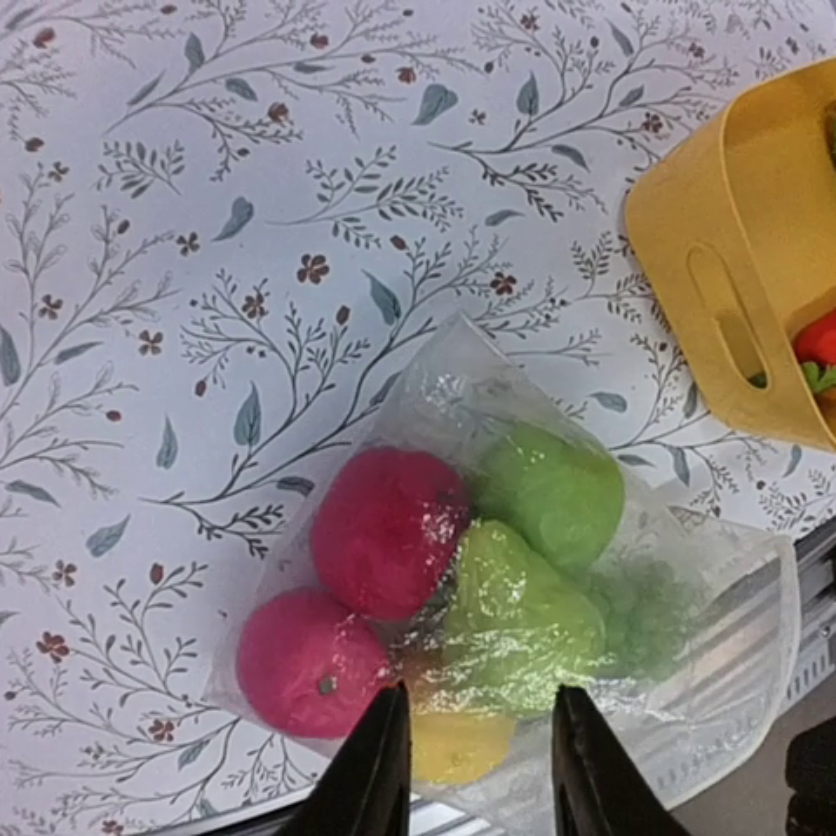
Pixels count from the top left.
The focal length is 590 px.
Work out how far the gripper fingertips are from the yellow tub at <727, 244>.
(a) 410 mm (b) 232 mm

b

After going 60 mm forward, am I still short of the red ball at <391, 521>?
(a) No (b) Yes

b

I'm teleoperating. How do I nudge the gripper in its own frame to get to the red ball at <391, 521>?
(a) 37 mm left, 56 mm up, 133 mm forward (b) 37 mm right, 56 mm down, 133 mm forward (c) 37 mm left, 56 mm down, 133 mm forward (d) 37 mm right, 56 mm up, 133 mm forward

c

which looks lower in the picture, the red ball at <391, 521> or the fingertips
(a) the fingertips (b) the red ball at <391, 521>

a

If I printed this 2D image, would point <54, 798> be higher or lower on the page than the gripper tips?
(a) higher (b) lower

b

